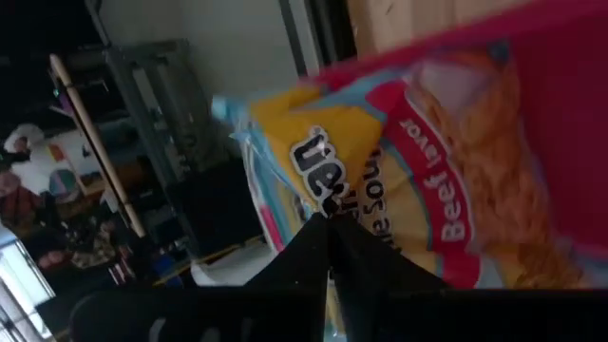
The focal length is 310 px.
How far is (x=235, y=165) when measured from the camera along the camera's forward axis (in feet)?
7.268

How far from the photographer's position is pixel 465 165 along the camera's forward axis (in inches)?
4.56

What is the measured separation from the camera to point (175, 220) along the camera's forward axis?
2.349 m

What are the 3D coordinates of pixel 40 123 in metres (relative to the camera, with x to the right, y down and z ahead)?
(-1.868, -0.363, 2.137)

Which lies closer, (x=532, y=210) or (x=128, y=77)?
(x=532, y=210)

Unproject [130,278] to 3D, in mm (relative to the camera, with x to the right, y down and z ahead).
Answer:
(-1302, 773, 2260)

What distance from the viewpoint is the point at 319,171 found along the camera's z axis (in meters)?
0.099

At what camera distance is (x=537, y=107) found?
13.9cm

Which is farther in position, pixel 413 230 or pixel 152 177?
pixel 152 177

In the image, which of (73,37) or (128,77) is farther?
(73,37)

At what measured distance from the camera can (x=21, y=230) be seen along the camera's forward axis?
2.106m

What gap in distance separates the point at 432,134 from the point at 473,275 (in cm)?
5.6

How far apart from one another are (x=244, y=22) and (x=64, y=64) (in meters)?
1.120

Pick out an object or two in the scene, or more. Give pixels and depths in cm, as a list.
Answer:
- red bin [570,114]: 13.2 cm
- Maruchan packet [380,161]: 10.7 cm

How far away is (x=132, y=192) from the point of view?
2139mm

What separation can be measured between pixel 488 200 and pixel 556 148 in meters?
0.052

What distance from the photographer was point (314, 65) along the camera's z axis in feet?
0.731

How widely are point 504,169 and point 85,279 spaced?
9.344 feet
